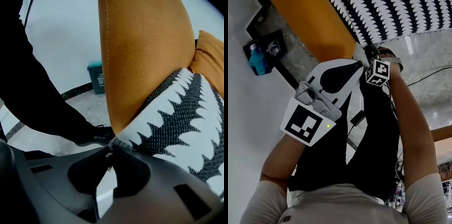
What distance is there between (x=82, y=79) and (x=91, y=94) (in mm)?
174

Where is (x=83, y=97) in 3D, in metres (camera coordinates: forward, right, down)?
(0.585, -0.269, -0.133)

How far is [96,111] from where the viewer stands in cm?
48.7

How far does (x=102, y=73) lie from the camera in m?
0.461

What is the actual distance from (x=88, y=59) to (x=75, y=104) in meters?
0.412

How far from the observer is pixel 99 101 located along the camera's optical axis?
21.17 inches

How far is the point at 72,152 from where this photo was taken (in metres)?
0.355

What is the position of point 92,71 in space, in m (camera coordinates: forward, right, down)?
(0.439, -0.150, -0.303)

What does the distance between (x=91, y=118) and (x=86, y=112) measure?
0.068 m

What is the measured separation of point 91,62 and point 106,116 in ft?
1.596

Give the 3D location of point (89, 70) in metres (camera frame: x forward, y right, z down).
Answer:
(0.429, -0.171, -0.307)

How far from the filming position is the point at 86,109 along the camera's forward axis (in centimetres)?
50.6

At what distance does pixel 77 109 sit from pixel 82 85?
0.817ft

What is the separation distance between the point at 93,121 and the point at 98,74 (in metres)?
0.352

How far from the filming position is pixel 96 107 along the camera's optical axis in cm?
50.6

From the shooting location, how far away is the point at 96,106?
51.3 centimetres

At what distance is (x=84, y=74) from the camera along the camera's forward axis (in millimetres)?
539

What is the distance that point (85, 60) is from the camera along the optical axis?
46.2cm
